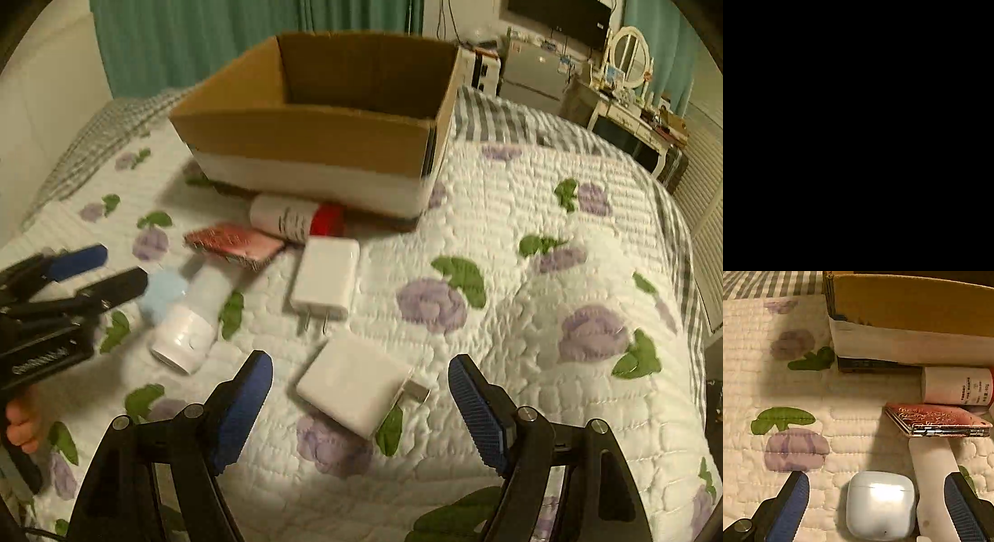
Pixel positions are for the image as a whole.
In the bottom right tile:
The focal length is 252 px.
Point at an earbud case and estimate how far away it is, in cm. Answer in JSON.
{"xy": [879, 510], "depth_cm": 15.9}
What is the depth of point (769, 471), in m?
0.18
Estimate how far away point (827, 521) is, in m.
0.16
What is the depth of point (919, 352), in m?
0.20
